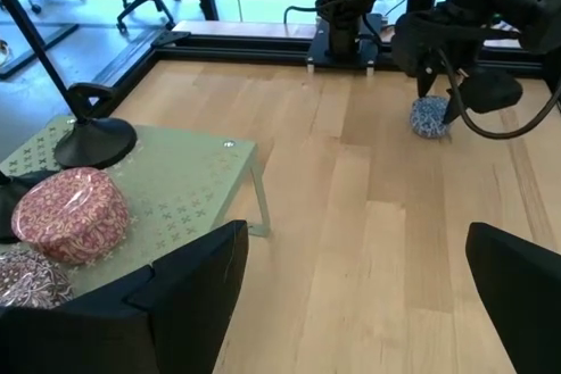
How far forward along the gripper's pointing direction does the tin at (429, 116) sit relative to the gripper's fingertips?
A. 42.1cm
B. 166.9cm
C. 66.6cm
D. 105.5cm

A

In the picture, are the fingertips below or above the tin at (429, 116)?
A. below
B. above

A

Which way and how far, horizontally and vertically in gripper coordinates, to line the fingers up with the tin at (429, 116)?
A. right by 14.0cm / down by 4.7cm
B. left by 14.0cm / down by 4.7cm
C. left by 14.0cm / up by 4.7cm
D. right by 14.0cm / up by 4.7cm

A

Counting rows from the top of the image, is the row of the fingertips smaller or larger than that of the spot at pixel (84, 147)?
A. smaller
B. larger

B

